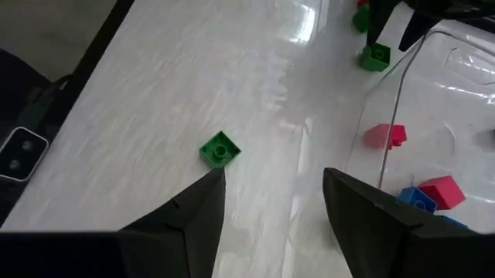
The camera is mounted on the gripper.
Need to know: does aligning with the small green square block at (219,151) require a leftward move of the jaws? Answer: Yes
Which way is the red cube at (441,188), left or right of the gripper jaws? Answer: Right
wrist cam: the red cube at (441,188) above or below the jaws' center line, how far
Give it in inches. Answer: 3.9 in down
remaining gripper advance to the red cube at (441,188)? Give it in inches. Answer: 6.0 in
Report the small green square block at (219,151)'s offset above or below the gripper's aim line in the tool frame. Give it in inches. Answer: 2.1 in down
